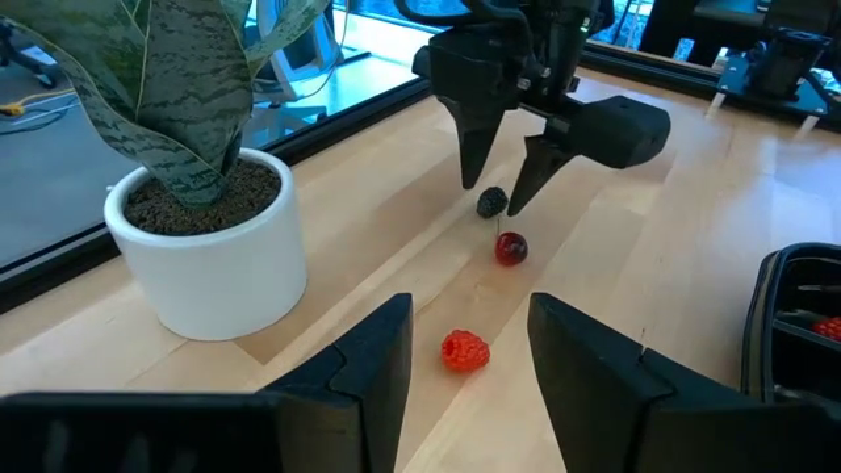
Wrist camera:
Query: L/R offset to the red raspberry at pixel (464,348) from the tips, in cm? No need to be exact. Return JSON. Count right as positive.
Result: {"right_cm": 1}
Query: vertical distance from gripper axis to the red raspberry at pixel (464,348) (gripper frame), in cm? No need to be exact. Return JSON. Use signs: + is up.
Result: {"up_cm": -8}
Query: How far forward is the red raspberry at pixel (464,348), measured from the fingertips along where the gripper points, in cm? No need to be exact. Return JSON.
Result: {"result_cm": 10}
